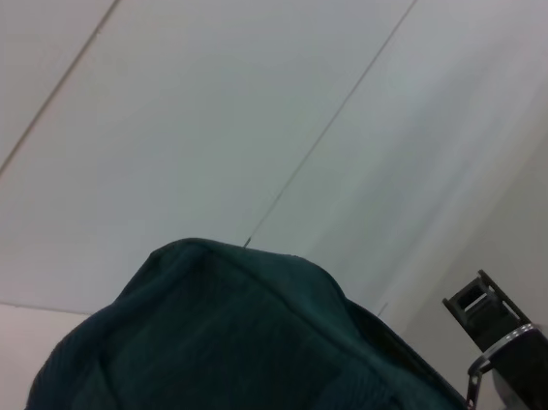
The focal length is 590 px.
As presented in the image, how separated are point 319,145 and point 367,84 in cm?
10.0

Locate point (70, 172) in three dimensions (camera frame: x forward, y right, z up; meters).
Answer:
(0.494, -0.169, 0.027)

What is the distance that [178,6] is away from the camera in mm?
480

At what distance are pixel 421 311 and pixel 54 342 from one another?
4.365 ft

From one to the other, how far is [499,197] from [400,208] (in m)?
0.67

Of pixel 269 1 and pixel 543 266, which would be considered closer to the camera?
pixel 269 1

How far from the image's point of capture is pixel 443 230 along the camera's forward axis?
1418 mm

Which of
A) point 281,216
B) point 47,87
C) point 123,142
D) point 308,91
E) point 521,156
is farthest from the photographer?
point 521,156

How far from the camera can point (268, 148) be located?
680mm

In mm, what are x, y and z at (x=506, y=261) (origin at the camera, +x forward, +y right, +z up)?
(1658, 651, -159)

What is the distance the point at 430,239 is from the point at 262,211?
733 millimetres

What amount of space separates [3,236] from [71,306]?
0.13 metres

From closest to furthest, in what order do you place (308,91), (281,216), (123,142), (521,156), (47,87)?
(47,87) < (123,142) < (308,91) < (281,216) < (521,156)

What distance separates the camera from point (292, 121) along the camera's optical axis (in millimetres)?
687

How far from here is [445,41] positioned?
862mm

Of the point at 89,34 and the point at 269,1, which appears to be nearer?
the point at 89,34

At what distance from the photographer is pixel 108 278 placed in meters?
0.61

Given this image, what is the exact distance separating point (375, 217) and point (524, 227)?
813 millimetres

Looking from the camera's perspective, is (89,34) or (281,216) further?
(281,216)

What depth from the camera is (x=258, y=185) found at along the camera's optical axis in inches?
27.86

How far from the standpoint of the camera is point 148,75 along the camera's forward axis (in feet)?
1.63

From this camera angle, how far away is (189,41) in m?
0.51

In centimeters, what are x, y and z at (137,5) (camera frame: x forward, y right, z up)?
(45.3, -10.3, 15.2)
